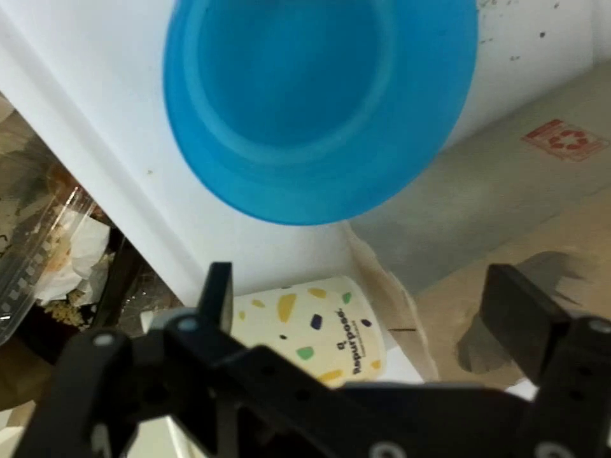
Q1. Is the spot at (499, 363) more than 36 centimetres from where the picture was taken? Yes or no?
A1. no

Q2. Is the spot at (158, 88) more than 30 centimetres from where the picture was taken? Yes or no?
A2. no

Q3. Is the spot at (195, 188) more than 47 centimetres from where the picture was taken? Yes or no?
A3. no

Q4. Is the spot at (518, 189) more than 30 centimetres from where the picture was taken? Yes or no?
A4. no

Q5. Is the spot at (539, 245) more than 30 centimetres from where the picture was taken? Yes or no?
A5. no

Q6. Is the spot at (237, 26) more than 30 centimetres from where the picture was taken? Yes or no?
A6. no

